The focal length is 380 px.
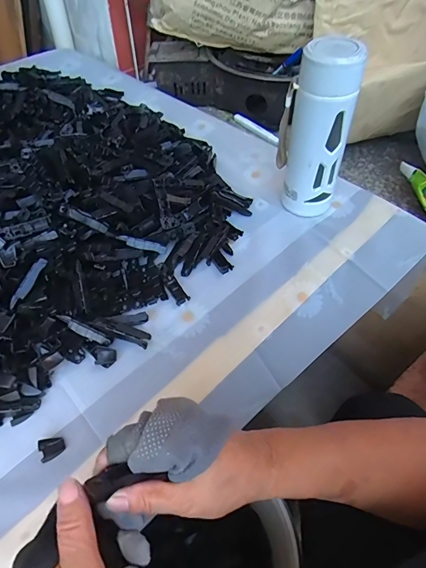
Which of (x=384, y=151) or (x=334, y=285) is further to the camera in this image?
(x=384, y=151)

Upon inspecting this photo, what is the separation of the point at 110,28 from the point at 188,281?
0.769 m

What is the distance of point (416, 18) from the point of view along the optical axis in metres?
0.745

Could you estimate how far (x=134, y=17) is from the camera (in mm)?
905

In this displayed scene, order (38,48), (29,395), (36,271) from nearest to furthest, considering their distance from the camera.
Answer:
(29,395)
(36,271)
(38,48)

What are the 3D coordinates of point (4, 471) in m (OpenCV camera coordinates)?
(-0.193, 0.173, 0.352)

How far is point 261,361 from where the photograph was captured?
0.427 meters

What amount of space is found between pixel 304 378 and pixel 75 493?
29.26 inches

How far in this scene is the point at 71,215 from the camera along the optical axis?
0.460m

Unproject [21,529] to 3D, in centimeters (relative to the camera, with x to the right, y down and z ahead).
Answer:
(-16.4, 21.0, 32.7)

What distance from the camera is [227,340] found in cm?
42.7

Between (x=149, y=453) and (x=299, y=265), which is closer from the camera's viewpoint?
(x=149, y=453)

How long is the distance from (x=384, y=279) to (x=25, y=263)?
16.96 inches

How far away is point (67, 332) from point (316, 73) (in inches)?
15.27

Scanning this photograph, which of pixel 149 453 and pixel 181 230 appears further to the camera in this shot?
pixel 181 230

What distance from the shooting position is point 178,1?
2.374ft

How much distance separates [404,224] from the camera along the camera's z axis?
52.6 centimetres

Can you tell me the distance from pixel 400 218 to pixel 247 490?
1.386 ft

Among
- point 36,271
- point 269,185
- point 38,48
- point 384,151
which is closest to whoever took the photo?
point 36,271

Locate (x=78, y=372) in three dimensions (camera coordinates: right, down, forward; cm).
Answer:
(-14.5, 9.6, 41.2)

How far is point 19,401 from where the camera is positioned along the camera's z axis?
1.264 feet

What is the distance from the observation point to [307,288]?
0.471 metres

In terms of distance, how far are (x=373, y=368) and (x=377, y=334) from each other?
0.369ft
